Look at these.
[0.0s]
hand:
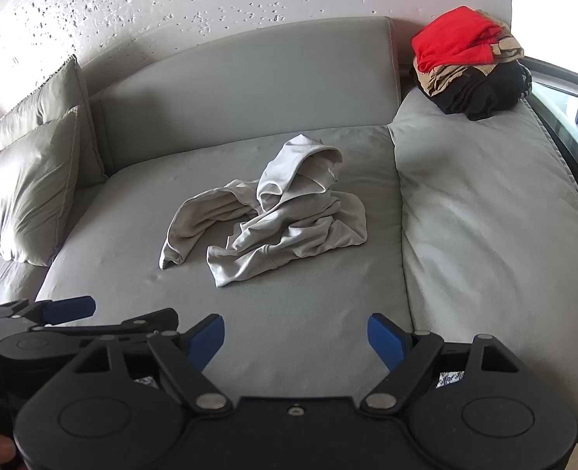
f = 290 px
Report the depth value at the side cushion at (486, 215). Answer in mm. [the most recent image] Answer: about 320 mm
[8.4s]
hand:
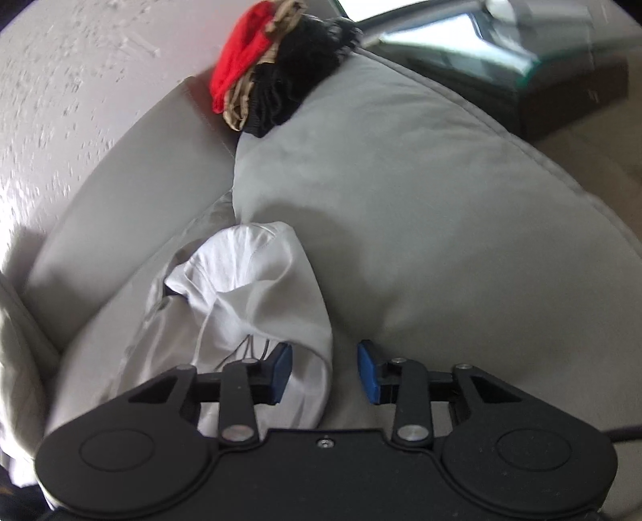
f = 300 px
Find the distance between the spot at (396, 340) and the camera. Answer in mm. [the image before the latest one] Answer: about 95 mm
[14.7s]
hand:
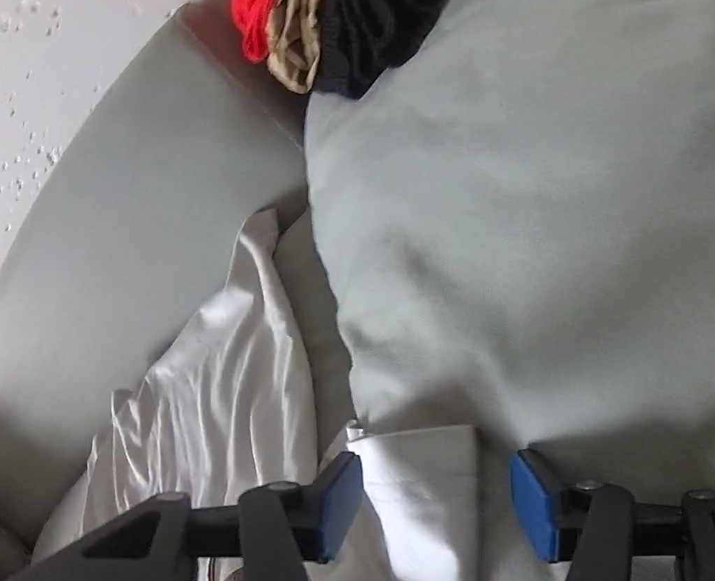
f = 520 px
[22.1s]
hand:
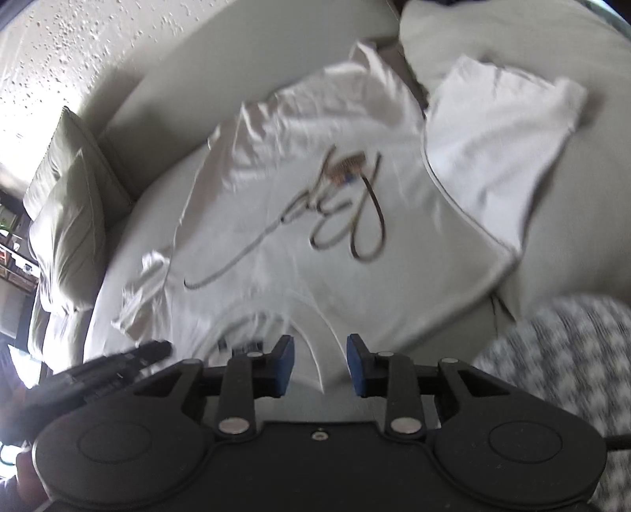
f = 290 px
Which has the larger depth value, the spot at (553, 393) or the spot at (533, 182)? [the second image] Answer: the spot at (533, 182)
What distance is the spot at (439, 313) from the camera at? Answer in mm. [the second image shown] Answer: about 140 mm
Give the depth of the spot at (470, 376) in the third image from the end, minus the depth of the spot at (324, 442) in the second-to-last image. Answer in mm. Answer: -235 mm
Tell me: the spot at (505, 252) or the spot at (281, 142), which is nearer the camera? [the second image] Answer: the spot at (505, 252)
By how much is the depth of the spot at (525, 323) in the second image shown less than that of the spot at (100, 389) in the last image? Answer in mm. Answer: 51 mm
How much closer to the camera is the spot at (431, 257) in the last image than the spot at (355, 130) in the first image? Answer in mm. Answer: 387 mm
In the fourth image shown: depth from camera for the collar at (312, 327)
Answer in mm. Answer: about 223 mm
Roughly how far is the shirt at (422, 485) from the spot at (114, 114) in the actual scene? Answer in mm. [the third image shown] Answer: about 526 mm
